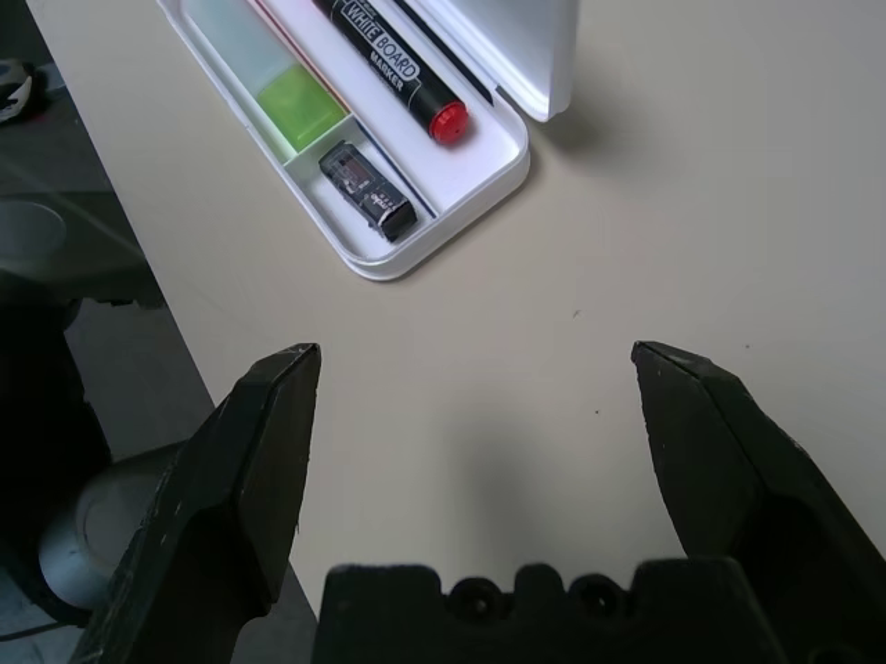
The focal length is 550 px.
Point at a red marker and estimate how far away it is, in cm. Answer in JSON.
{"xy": [429, 100], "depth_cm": 21.1}
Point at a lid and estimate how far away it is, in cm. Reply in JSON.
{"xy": [521, 40], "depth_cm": 19.7}
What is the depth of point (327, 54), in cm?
23.8
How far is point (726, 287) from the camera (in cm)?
18.8
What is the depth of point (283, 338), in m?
0.21
